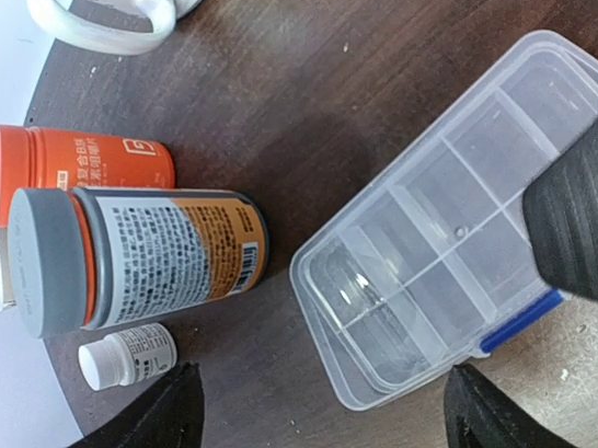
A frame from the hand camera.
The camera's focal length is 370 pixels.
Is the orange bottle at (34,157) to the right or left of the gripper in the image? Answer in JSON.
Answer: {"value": "left"}
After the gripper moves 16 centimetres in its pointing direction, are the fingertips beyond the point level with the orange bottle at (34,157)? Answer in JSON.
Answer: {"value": true}
